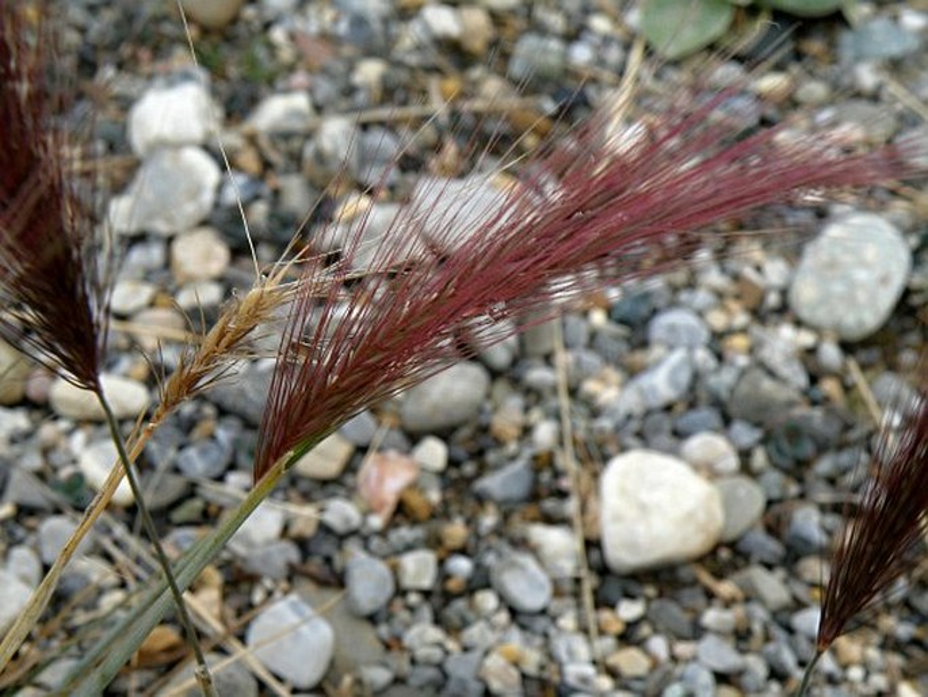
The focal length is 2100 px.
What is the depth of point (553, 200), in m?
0.23
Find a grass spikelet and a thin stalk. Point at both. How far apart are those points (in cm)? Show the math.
Grass spikelet: pixel (526, 255), depth ≈ 22.9 cm
Thin stalk: pixel (161, 598), depth ≈ 24.1 cm
Difference across the image ≈ 5.7 cm
Depth difference = 24.1 − 22.9 = 1.2 cm
Distance = √(difference across the image² + depth difference²) = √(5.7² + 1.2²) = 5.8 cm
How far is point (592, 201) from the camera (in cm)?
23.5
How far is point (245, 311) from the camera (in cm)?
23.1
